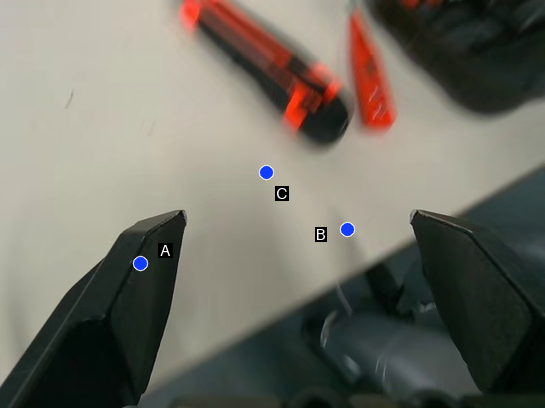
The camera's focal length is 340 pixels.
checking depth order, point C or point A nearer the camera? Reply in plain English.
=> Point A is closest.
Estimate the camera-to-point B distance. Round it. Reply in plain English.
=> Around 7 inches.
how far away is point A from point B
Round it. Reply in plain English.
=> 5 inches or so.
